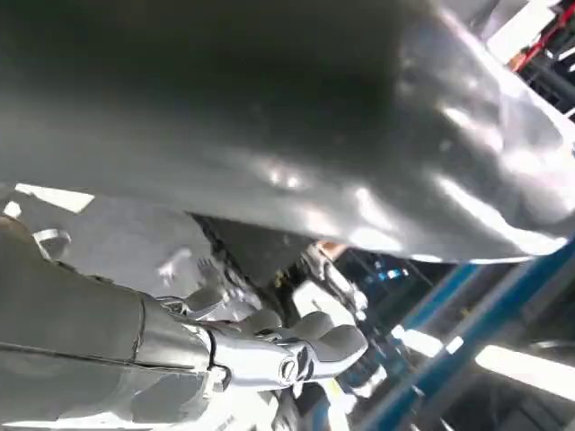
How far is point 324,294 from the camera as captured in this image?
6.946 feet

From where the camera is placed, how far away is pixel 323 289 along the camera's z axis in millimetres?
2171

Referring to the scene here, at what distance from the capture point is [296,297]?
6.820ft

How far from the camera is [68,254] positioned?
2257 millimetres

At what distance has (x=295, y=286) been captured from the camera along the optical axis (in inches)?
83.92

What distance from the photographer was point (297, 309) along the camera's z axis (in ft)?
6.708

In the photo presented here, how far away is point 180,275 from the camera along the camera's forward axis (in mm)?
3529
